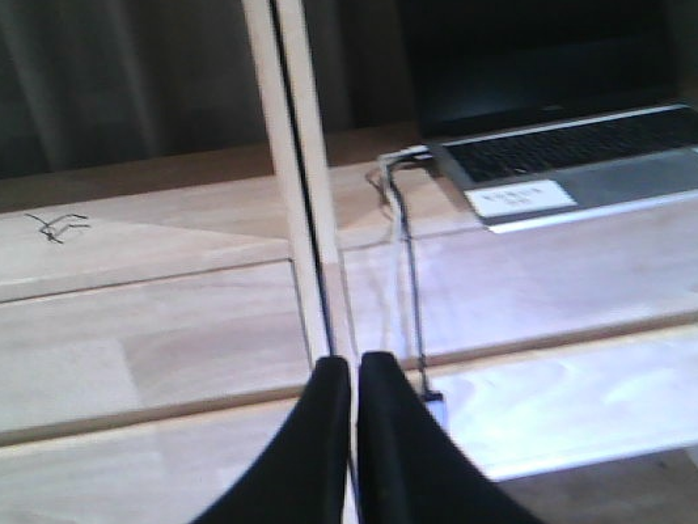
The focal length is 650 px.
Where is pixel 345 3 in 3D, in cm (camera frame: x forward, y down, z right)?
(83.1, -33.5, -0.5)

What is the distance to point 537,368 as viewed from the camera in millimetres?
673

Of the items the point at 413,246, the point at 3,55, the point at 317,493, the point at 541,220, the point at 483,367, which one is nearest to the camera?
the point at 317,493

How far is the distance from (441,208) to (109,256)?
1.007 ft

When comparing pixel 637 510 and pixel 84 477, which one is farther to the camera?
pixel 637 510

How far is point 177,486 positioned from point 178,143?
0.455 m

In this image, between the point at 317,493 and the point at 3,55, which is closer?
the point at 317,493

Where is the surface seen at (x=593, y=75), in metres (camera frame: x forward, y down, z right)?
(0.743, -0.215, 0.281)

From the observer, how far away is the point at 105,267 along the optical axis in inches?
22.61

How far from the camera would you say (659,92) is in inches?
29.45

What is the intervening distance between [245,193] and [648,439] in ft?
1.708

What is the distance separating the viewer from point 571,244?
2.018 ft

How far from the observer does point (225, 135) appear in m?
0.909

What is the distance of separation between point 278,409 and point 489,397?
0.713ft

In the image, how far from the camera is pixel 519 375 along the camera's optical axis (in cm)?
67.5

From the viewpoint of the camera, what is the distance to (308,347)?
2.061 feet

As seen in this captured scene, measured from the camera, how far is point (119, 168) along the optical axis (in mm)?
826

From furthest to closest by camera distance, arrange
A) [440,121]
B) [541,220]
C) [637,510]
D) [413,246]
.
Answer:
[637,510], [440,121], [413,246], [541,220]

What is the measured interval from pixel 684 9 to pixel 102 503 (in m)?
0.946

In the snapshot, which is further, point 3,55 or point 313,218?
point 3,55

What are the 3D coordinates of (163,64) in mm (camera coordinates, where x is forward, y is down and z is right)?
(861, -262, -248)

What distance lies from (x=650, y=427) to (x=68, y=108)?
2.676ft

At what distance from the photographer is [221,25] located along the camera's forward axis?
2.787 ft
